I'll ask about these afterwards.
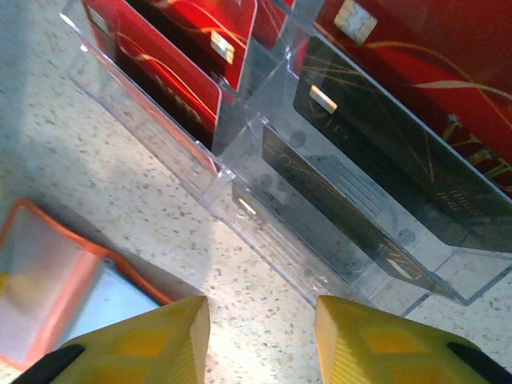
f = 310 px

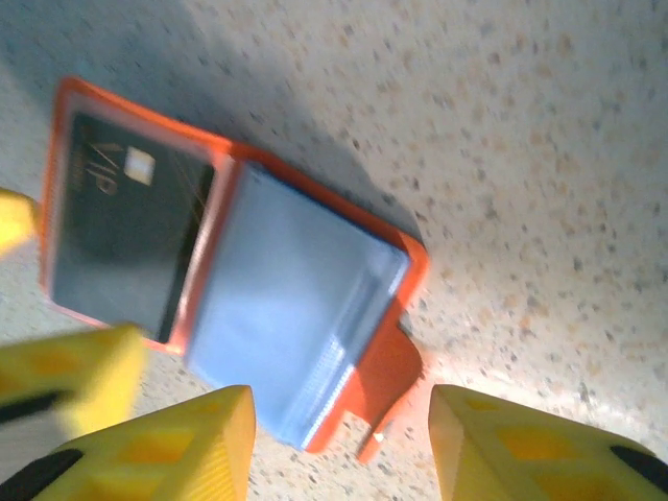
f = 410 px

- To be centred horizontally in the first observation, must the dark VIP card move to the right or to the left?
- Left.
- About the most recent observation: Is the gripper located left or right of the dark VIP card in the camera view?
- Right.
